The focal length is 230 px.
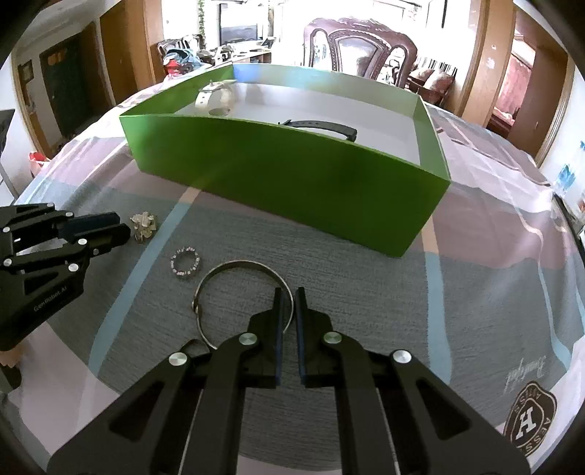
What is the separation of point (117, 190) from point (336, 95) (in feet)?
0.965

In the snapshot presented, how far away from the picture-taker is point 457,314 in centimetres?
12.3

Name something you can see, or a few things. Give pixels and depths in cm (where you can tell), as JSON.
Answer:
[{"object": "silver brooch", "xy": [144, 227], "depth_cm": 15.0}, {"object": "beaded ring", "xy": [185, 263]}, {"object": "green box", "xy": [278, 172], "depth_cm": 13.7}, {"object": "thin metal bangle", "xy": [241, 262]}]

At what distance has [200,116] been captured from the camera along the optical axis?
0.123 meters

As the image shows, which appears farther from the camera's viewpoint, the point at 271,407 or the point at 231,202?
the point at 231,202

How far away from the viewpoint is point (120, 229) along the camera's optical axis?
0.458ft

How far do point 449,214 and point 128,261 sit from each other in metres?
0.291

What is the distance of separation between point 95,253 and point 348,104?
12.58 inches

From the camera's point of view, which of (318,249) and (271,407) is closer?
(271,407)

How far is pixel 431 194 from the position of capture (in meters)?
0.102

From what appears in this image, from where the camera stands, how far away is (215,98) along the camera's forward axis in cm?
22.5

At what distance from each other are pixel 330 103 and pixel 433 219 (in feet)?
0.661

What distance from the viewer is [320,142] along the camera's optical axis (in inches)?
4.28

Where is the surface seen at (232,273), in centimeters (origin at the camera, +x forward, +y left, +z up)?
(14.2, 3.6, -2.3)

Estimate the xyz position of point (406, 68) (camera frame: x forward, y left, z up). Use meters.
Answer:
(0.590, -0.448, 0.648)

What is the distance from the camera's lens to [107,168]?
0.202 m

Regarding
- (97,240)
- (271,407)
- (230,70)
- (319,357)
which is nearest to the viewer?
(319,357)

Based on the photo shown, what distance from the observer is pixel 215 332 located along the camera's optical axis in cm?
11.8
